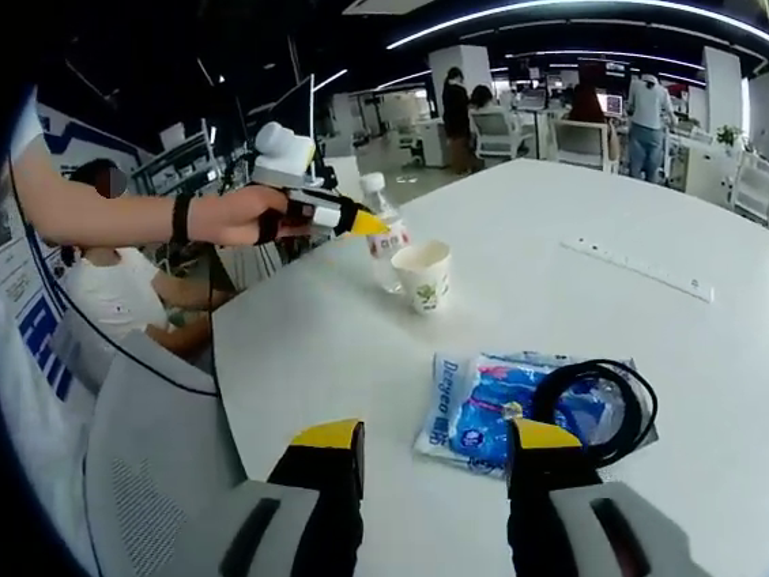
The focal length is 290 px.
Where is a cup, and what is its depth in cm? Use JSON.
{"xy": [418, 274], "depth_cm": 32.9}
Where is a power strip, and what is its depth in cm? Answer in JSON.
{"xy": [602, 253], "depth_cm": 41.7}
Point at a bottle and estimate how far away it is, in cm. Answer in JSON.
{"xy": [388, 244], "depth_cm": 37.3}
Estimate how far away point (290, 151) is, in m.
0.263
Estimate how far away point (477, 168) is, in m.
3.452
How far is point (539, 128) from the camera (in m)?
2.964
